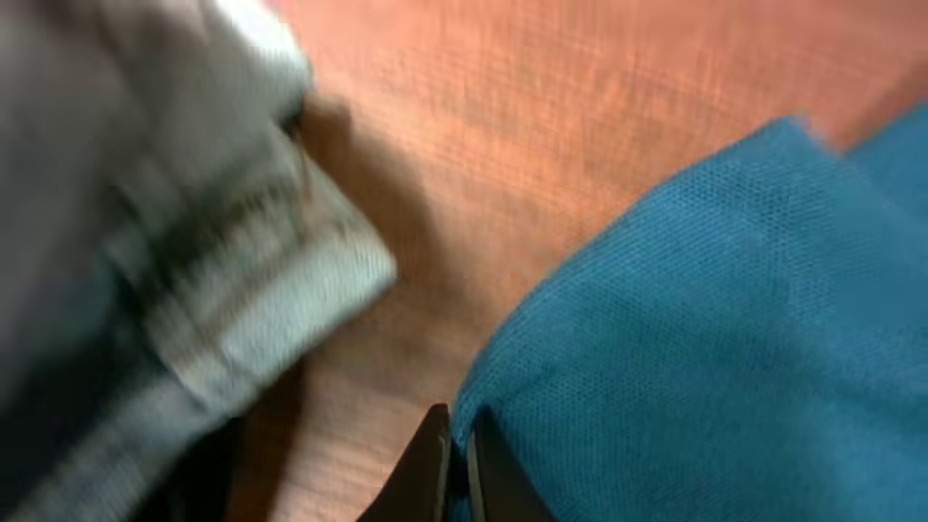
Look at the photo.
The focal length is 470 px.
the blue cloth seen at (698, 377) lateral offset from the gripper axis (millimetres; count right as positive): +60
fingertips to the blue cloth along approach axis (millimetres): 23
